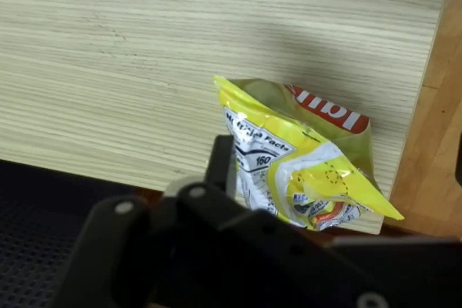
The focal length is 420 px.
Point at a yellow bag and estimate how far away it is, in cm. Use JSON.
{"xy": [302, 136], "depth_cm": 22.1}
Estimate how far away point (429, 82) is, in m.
1.024
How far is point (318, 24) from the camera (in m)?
0.267
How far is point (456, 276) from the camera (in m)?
0.087
